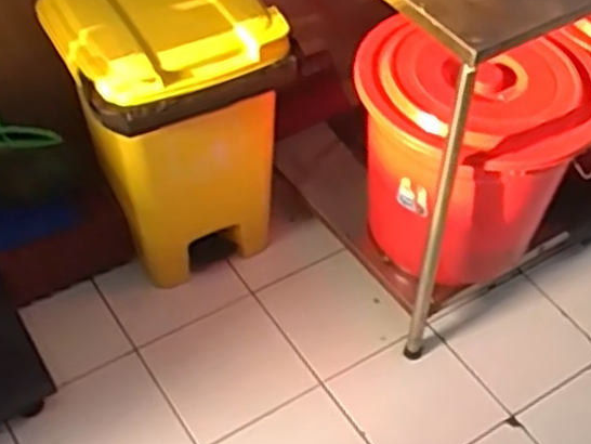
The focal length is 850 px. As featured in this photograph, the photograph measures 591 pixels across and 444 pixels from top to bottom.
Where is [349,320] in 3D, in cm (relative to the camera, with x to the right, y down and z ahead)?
(12.1, 22.1, 190.7)

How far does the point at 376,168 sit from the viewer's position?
69.38 inches

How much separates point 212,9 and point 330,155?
21.25 inches

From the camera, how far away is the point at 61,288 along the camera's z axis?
192.9 centimetres

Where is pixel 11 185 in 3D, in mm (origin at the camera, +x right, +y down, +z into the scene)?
(-583, -73, 1810)

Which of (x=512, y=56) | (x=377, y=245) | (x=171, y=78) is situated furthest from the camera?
(x=377, y=245)

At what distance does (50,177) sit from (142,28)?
0.402 m

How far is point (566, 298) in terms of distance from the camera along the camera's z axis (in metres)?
1.937

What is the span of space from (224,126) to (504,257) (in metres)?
0.646

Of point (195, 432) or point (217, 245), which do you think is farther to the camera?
point (217, 245)

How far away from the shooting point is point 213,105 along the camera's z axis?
5.162 ft

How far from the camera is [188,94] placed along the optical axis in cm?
149.9

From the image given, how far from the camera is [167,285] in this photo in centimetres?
191.4

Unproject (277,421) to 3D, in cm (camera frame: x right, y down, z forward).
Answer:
(-3.7, 41.7, 176.1)

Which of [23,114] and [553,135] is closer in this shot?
[553,135]

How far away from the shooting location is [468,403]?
5.831 ft

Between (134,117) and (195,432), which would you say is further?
(195,432)

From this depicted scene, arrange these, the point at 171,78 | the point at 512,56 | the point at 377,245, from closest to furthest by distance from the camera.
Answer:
the point at 171,78 < the point at 512,56 < the point at 377,245

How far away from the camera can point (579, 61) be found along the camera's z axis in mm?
1621

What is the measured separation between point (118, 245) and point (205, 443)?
49.2 centimetres

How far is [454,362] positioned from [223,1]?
2.937 ft

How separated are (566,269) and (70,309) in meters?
1.153

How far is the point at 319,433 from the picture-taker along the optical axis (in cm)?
173.8
